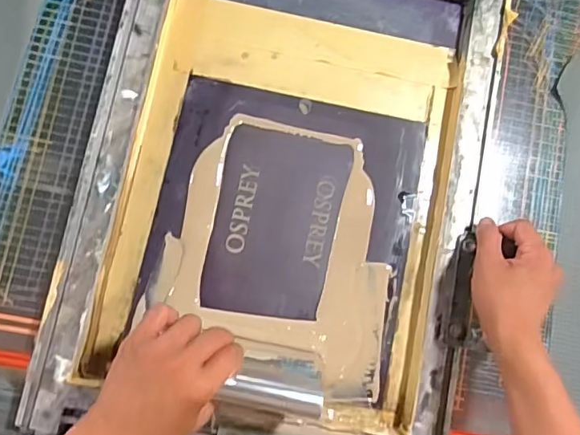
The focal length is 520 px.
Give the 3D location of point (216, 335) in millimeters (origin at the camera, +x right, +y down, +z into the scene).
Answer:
(-62, 100, 446)

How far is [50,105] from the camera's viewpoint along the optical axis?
0.558m

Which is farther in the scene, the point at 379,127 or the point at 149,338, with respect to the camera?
the point at 379,127

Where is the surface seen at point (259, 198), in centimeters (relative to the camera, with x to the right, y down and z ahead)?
(-3.1, -2.0, 55.4)

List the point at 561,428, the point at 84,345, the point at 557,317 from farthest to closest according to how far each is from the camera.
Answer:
the point at 557,317 > the point at 84,345 > the point at 561,428

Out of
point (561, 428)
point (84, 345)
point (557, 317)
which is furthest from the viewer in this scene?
point (557, 317)

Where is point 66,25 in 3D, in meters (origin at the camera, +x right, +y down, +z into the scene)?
(-0.238, -0.204, 0.573)

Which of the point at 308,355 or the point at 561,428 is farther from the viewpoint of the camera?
the point at 308,355

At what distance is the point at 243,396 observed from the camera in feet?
1.377

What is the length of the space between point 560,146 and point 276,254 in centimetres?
34.1

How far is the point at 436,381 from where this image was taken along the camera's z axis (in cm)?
50.7

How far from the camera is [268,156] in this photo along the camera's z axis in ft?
1.834

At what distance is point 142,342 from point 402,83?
0.380 m

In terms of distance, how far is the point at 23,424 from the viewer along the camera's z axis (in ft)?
1.593

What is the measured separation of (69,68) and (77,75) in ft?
0.035

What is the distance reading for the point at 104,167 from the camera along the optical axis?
524mm

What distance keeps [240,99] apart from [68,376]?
1.056ft

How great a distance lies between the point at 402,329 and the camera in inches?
21.25

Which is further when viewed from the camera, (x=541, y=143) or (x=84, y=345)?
(x=541, y=143)

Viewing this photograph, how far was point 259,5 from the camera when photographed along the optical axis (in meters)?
0.583

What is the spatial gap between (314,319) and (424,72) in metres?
0.296

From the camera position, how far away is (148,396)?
38.8cm

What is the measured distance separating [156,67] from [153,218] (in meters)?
0.161
